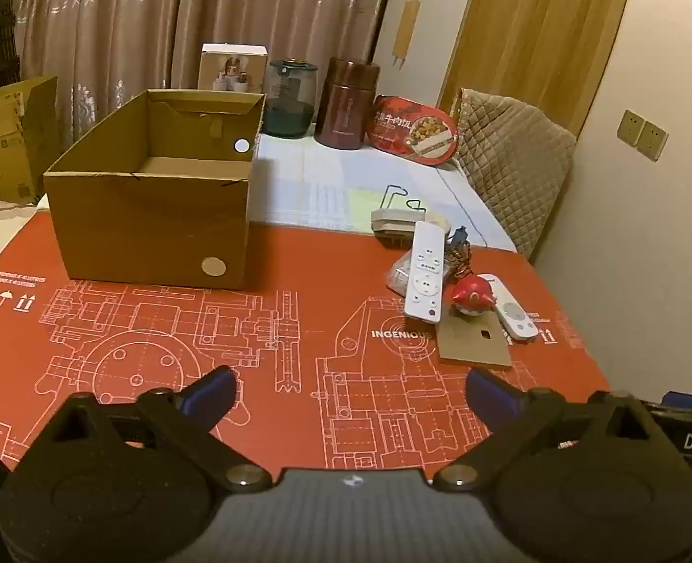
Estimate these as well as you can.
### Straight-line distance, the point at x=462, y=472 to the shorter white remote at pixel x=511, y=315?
Around 39.7 centimeters

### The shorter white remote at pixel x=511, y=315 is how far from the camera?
Around 41.5 centimeters

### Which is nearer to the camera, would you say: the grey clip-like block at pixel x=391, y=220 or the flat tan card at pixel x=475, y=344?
The flat tan card

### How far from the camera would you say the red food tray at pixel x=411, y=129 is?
Around 75.5 centimeters

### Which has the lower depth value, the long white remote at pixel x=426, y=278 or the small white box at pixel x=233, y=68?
The long white remote

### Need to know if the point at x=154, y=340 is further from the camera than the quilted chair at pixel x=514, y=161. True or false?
False

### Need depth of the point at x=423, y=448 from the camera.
Around 28.0 centimeters

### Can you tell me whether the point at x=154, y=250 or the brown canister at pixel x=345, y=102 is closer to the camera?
The point at x=154, y=250

